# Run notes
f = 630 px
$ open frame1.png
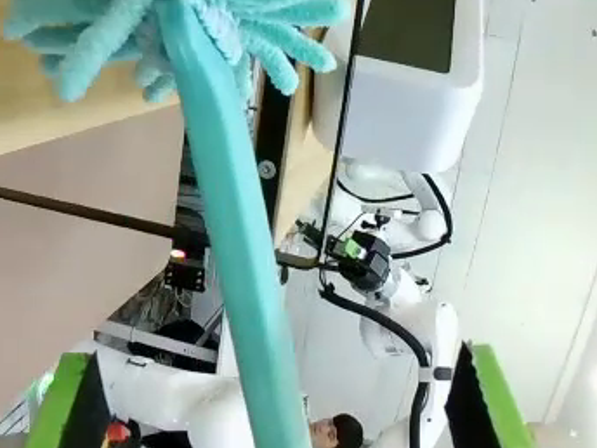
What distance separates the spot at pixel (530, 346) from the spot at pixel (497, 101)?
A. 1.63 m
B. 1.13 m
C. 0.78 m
A
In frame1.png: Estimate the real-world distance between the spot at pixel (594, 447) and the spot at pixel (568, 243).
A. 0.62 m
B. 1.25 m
B
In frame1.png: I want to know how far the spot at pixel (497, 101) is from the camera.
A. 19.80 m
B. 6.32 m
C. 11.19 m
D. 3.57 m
D
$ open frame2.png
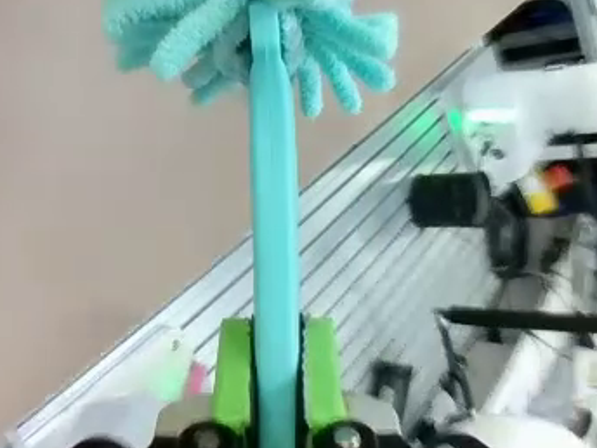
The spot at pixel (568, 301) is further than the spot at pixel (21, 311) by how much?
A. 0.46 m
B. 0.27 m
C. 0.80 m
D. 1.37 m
C
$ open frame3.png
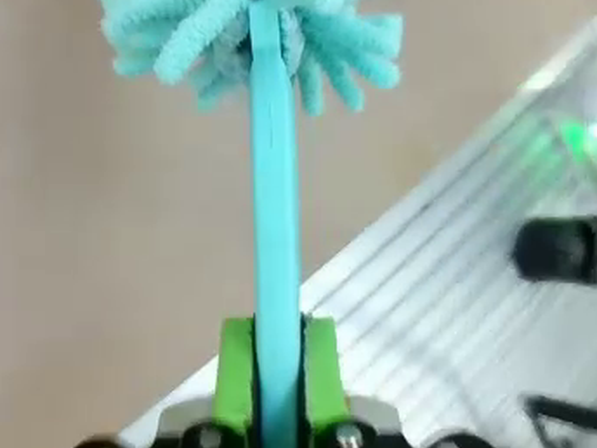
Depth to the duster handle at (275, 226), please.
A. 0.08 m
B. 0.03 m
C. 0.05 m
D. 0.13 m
D
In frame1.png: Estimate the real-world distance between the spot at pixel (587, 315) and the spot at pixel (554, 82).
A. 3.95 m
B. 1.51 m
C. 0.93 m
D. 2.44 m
B
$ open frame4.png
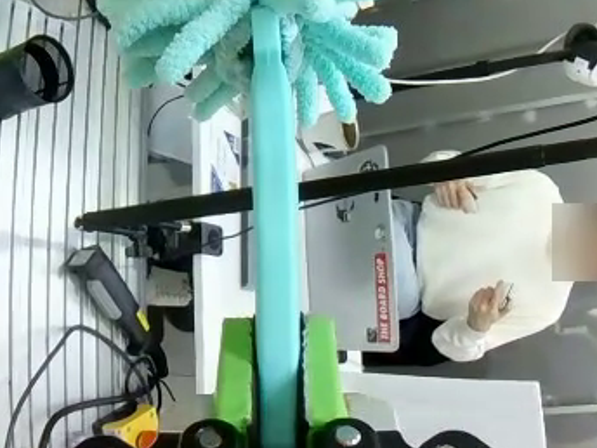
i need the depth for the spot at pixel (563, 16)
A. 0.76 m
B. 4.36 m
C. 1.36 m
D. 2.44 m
D
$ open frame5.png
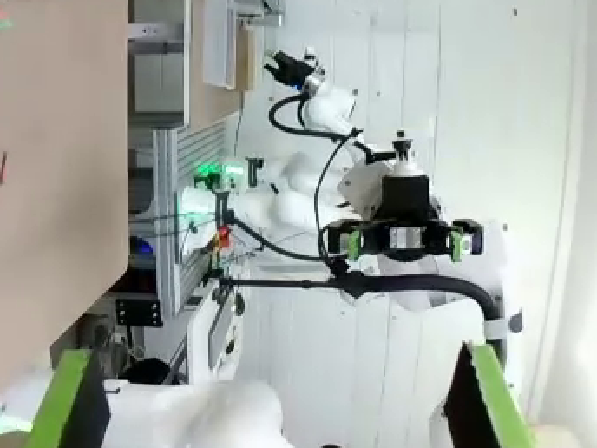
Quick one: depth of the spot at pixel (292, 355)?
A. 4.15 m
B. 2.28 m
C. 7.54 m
A
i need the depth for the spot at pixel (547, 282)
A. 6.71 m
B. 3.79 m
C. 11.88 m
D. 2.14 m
B
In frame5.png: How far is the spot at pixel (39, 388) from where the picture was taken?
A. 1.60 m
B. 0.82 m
B
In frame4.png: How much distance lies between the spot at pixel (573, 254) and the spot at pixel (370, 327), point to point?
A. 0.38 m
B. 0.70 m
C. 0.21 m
B
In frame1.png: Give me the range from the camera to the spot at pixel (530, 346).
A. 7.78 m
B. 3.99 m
B
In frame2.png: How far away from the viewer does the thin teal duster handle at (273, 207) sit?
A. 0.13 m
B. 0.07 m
A
